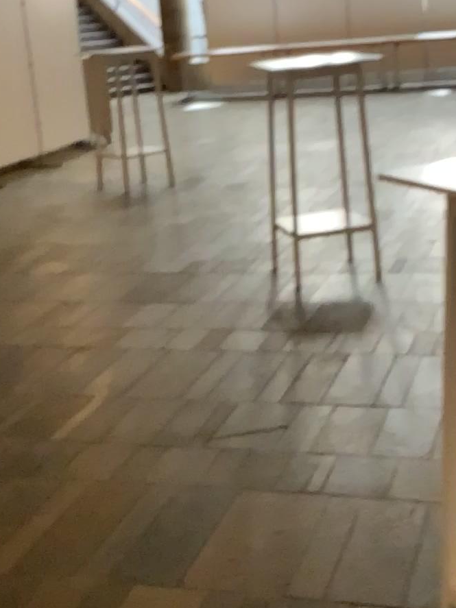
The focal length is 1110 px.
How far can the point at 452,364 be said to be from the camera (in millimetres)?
2793

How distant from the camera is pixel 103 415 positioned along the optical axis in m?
4.29

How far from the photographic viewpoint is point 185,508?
3.48 m

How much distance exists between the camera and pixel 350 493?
3.51 meters

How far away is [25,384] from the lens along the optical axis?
4662mm

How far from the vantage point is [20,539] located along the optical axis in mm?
3373

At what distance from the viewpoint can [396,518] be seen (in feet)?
10.9

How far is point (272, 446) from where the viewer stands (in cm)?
389

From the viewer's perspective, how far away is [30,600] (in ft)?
9.94
